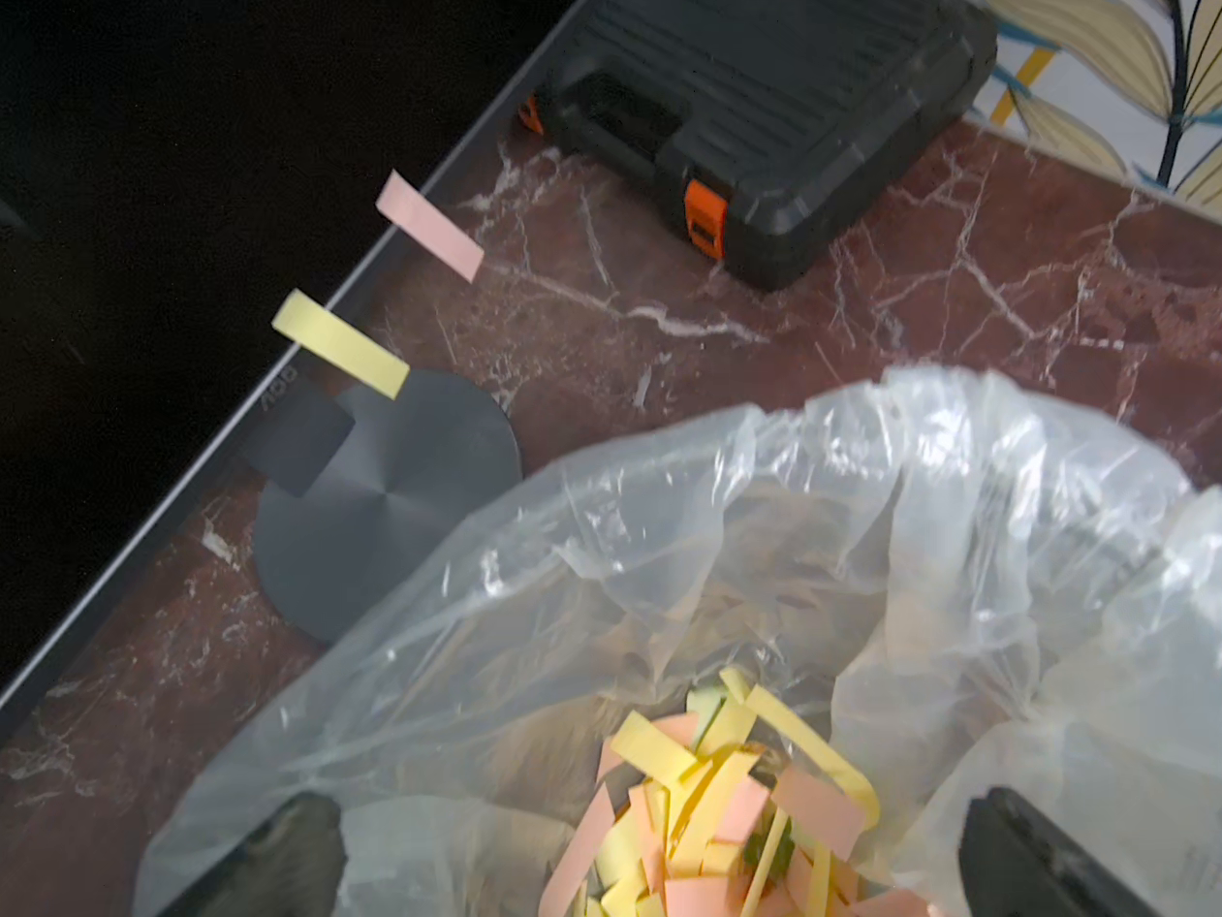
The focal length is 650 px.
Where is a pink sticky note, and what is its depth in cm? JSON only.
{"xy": [409, 209], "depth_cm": 34.2}
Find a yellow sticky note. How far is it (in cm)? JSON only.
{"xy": [305, 322], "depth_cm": 31.2}
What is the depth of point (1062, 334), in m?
0.467
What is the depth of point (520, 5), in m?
0.358
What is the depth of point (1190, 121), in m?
0.519
